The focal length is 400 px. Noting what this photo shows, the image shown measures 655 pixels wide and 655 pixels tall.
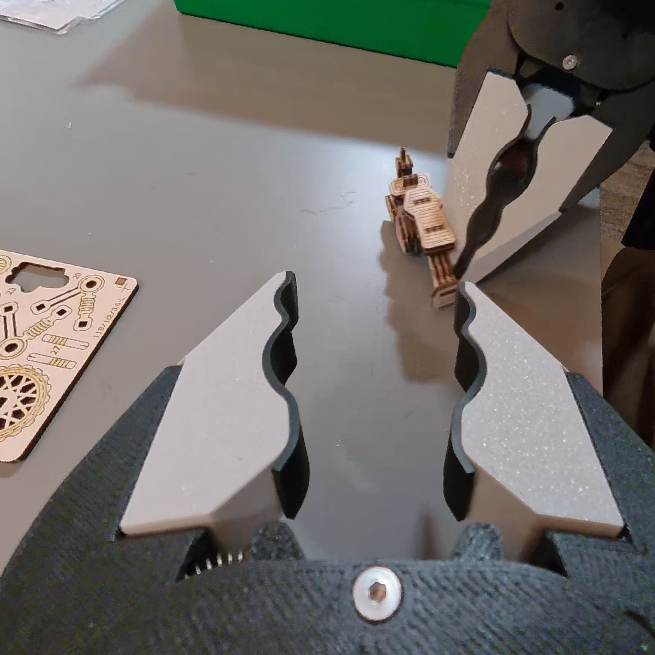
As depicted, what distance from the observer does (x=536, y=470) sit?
0.07m

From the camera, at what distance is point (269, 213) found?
0.25 m

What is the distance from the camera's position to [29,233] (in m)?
0.23

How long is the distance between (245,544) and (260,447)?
0.050 feet

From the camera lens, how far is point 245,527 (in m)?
0.07

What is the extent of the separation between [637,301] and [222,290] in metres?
0.24

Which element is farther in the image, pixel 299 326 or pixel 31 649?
pixel 299 326

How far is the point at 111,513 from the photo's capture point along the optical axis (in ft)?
0.23

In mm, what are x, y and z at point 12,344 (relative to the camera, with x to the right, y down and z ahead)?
(-134, 7, 197)

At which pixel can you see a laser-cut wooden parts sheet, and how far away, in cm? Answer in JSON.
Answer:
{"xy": [7, 347], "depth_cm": 19.6}

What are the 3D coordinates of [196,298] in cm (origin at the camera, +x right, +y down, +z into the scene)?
(-6.3, -1.5, 21.3)

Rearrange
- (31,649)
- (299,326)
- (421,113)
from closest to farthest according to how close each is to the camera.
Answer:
(31,649), (299,326), (421,113)

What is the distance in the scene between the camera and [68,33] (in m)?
0.34

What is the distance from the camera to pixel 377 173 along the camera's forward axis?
0.27 metres

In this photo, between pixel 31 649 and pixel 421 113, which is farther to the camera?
pixel 421 113

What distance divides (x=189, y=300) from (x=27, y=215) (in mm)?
106

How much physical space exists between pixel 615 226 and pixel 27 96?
5.049 feet

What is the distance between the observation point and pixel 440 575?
2.02 inches

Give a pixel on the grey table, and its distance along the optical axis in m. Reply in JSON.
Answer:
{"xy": [215, 160], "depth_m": 0.269}
